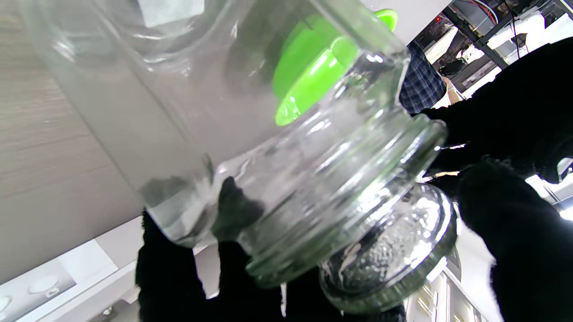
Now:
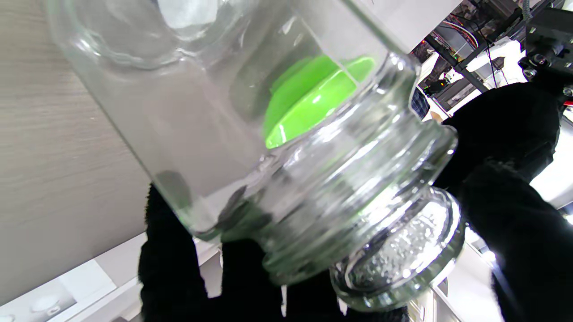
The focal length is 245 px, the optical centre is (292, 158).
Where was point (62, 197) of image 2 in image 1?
[42, 172]
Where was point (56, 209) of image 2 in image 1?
[37, 186]
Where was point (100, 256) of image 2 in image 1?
[101, 236]
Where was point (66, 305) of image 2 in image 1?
[66, 287]
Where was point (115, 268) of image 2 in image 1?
[116, 249]
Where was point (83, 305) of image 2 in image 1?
[82, 287]
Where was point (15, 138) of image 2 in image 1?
out of view
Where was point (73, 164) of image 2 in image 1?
[47, 132]
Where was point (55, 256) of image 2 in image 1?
[48, 236]
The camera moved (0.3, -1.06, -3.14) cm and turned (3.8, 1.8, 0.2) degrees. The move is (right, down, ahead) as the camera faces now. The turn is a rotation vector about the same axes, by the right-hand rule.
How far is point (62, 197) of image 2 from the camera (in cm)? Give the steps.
Same point in image 1: (42, 172)
Lens distortion: small
Without the rotation = (42, 172) rotated by (-3.8, -1.8, -0.2) degrees = (24, 190)
Disparity in x = 24 - 62 = -38 px
Pixels from centre = 24 - 292 = -268 px
Depth = (focal length × move right - pixels from centre × move ahead) / disparity = (245 × 0.3 - (-268) × (-3.14)) / (-38) = (73.5 - 841.52) / (-38) = -768.02 / (-38) = 20.2 cm
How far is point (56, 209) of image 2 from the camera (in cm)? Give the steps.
Same point in image 1: (37, 186)
Lens distortion: small
Without the rotation = (37, 186) rotated by (-3.8, -1.8, -0.2) degrees = (18, 205)
Disparity in x = 18 - 56 = -38 px
Pixels from centre = 18 - 292 = -274 px
Depth = (focal length × move right - pixels from centre × move ahead) / disparity = (245 × 0.3 - (-274) × (-3.14)) / (-38) = (73.5 - 860.36) / (-38) = -786.86 / (-38) = 20.7 cm
